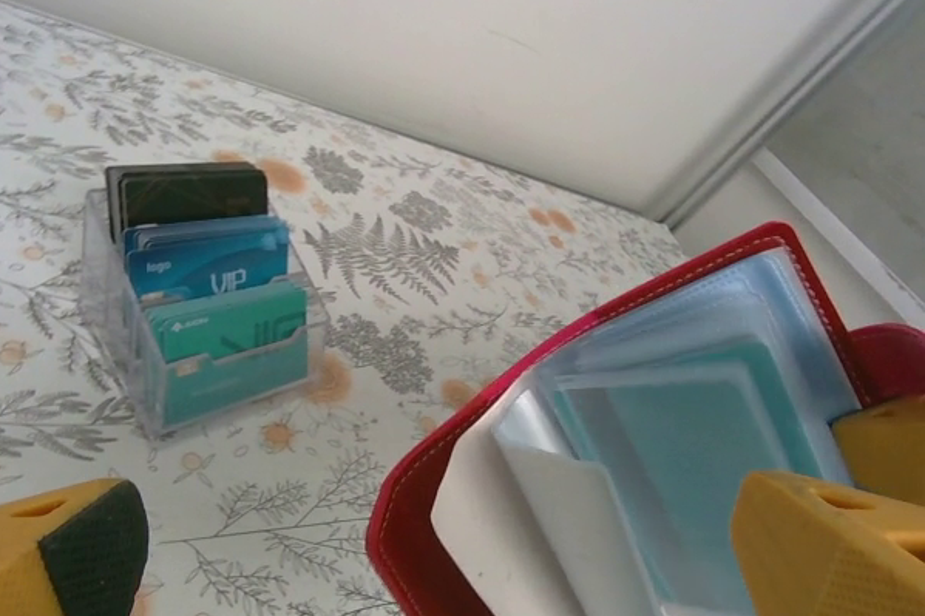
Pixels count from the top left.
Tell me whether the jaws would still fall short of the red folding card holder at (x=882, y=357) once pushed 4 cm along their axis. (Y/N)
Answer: Y
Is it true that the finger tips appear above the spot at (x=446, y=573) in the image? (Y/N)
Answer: Y
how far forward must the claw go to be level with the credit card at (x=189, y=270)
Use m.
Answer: 0.213 m
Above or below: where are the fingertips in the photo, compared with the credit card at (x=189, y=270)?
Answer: below
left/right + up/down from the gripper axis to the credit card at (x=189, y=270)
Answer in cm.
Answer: 12.5 cm left, 5.8 cm down
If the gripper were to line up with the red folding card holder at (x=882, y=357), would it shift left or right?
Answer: right
